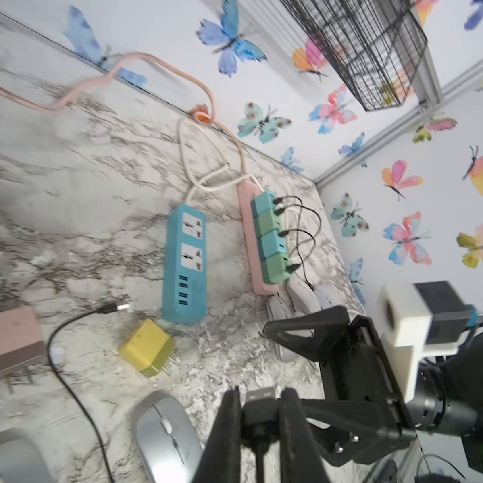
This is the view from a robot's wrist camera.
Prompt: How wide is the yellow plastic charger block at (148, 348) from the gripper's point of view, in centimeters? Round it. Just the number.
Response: 5

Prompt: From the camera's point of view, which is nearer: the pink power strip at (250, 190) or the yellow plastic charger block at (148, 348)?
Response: yellow plastic charger block

